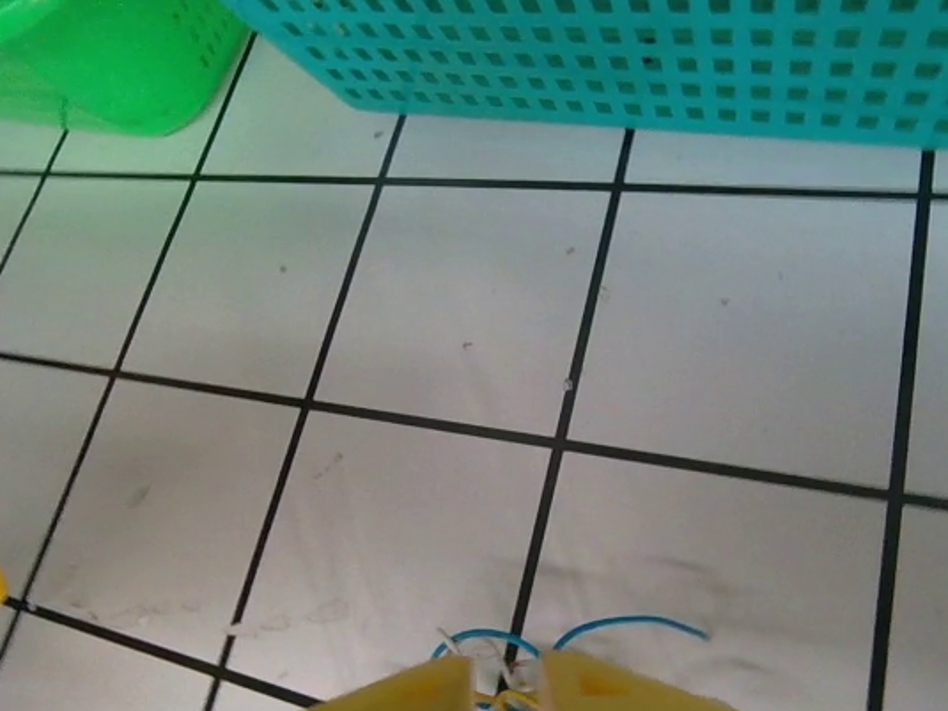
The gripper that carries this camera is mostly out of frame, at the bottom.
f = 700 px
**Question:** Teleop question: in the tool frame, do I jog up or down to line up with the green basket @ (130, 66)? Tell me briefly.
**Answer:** Move up.

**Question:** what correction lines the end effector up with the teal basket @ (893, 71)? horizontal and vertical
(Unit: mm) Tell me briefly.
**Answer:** Move the gripper 107 mm right and 76 mm up.

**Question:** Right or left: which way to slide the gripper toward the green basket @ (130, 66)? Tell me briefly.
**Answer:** The answer is left.

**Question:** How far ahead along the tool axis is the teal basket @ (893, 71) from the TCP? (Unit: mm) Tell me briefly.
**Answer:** Close to 145 mm.

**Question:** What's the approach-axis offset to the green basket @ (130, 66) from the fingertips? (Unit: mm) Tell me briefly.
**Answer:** 261 mm more.

